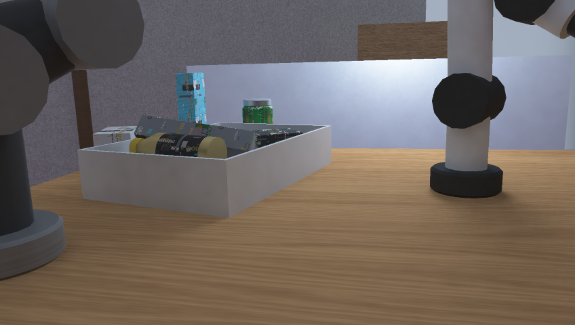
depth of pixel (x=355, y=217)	58 centimetres
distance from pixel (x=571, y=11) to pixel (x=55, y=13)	59 centimetres
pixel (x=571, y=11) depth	58 centimetres
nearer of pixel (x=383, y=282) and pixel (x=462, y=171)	pixel (x=383, y=282)
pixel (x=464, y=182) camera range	65 centimetres
